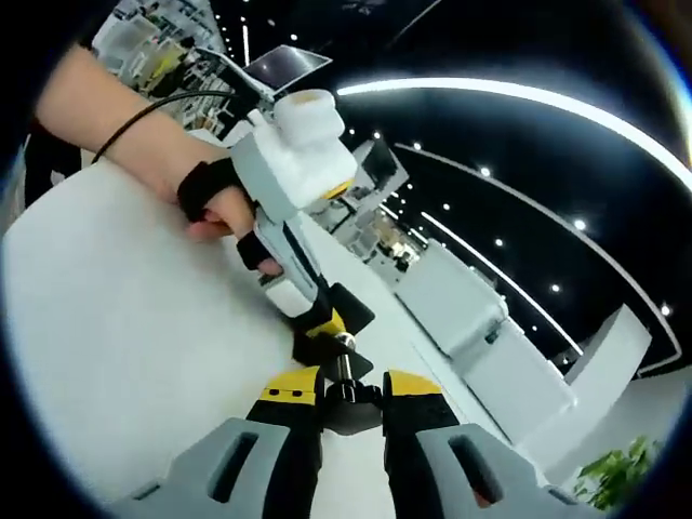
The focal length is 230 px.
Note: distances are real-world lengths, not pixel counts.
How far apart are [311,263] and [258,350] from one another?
9.1cm

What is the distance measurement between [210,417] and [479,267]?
512.8 centimetres

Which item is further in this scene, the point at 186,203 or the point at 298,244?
the point at 298,244

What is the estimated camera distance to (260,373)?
0.109 meters

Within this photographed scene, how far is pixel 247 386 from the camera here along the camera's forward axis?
3.69 inches

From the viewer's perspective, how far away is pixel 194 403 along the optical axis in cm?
6.2

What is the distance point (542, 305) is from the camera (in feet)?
11.423

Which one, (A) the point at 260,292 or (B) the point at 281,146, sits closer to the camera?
(B) the point at 281,146

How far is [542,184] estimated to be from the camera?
206.7 cm

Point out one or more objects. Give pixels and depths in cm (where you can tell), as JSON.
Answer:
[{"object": "screw", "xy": [343, 362], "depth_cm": 13.3}, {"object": "knob", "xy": [348, 396], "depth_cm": 9.6}, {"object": "desk", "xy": [120, 324]}]

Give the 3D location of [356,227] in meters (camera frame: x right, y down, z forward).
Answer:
(0.007, -0.493, 3.455)

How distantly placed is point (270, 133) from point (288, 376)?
128 millimetres

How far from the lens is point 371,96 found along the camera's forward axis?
337.4cm

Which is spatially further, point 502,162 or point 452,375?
point 502,162

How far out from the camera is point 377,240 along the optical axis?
10.756 feet

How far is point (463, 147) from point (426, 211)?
7.036 feet

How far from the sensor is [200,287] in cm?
11.8

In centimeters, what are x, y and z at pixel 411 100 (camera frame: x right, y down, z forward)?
(85.1, -245.3, 279.4)
